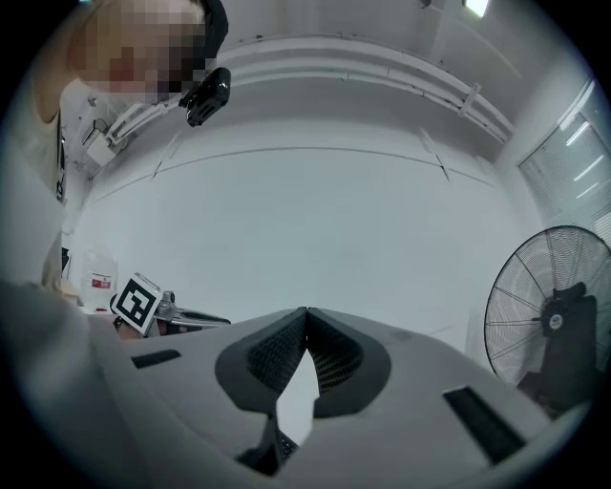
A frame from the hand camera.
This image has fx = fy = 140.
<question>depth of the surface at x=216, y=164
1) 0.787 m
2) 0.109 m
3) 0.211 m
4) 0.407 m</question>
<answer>1) 0.787 m</answer>
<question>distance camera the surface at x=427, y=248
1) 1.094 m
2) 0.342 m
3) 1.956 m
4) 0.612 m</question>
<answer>4) 0.612 m</answer>
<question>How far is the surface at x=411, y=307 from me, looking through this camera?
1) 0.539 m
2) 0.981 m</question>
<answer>1) 0.539 m</answer>
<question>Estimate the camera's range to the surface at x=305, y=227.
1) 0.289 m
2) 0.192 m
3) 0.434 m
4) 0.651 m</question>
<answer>4) 0.651 m</answer>
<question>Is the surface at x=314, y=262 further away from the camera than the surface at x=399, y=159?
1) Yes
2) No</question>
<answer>2) No</answer>
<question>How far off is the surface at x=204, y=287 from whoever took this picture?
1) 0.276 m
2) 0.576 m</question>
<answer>2) 0.576 m</answer>
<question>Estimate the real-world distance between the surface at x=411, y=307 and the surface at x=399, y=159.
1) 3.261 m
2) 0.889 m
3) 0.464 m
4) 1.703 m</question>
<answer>2) 0.889 m</answer>
